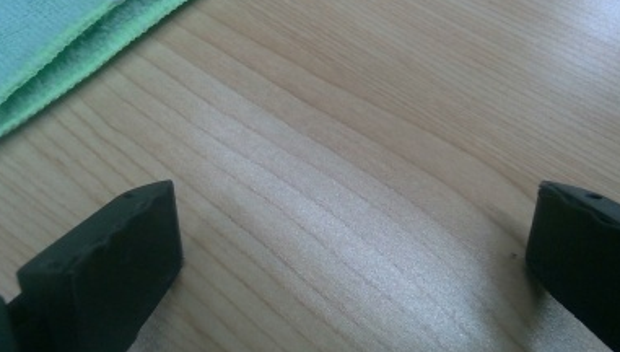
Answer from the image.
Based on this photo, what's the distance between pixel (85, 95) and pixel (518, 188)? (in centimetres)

14.4 centimeters

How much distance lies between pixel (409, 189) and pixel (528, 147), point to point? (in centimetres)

4.2 centimeters

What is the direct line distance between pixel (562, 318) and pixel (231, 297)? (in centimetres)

8.5 centimeters

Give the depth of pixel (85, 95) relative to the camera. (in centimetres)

12.3 centimeters

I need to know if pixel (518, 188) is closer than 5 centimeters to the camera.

no

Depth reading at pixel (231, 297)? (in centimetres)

9.3 centimeters

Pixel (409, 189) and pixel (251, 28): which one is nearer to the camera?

pixel (409, 189)

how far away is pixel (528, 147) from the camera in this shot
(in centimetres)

10.9 centimeters

